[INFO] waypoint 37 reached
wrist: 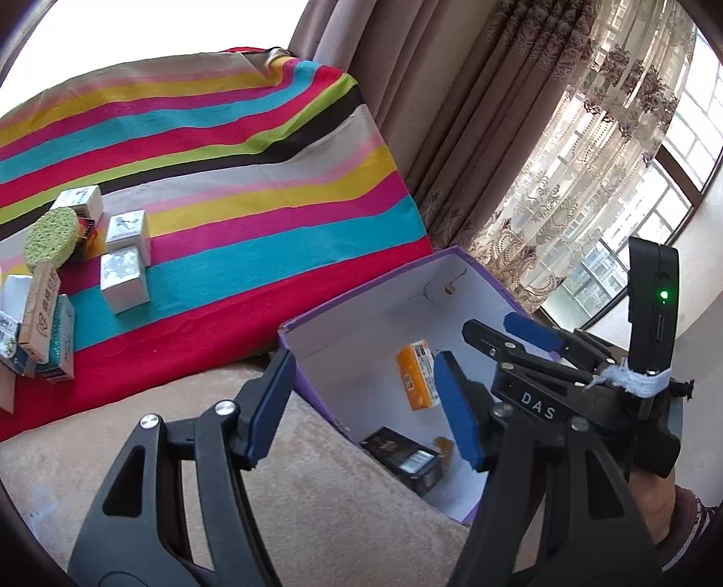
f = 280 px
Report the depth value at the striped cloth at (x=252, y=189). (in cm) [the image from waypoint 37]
approximately 34cm

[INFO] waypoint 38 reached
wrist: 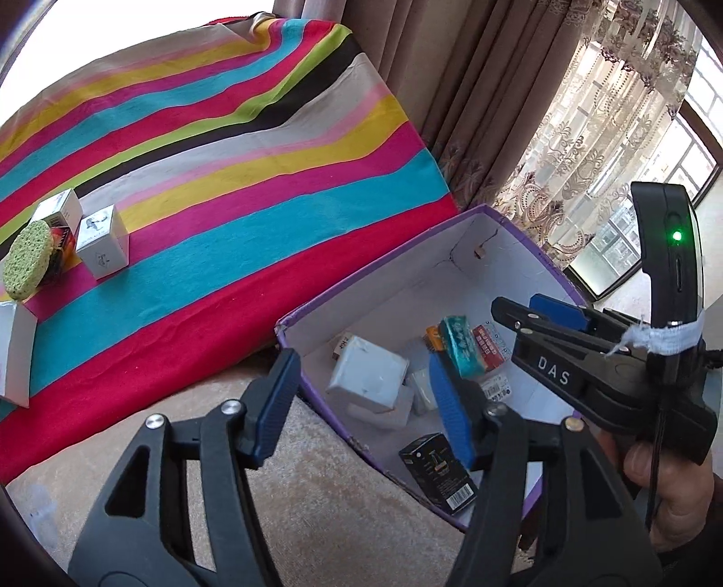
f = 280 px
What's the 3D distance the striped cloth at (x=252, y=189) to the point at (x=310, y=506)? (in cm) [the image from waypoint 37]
approximately 36cm

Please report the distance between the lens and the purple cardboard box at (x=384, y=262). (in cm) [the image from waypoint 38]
approximately 24cm

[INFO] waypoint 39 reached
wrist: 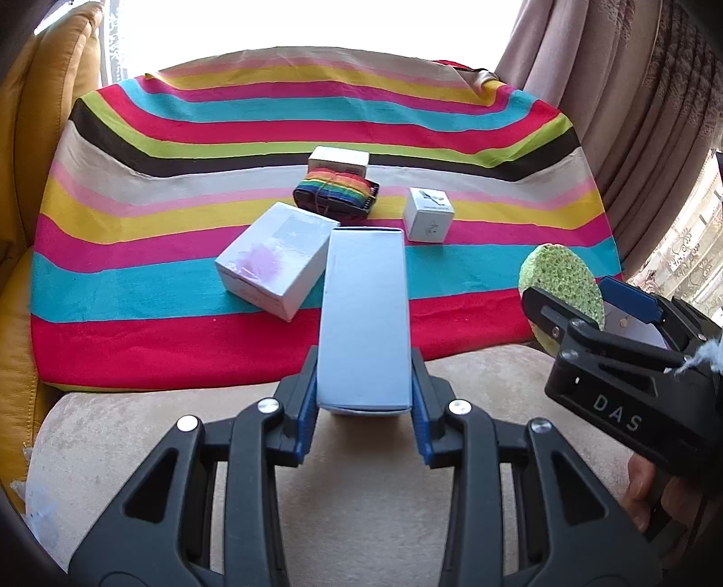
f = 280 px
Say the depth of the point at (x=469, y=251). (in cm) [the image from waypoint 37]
approximately 119cm

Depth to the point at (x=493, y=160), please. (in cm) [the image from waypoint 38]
approximately 79cm

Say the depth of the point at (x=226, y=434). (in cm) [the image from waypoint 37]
approximately 6cm

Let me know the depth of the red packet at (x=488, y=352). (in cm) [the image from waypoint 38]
approximately 30cm

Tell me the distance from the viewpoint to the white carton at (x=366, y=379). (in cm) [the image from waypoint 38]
approximately 23cm

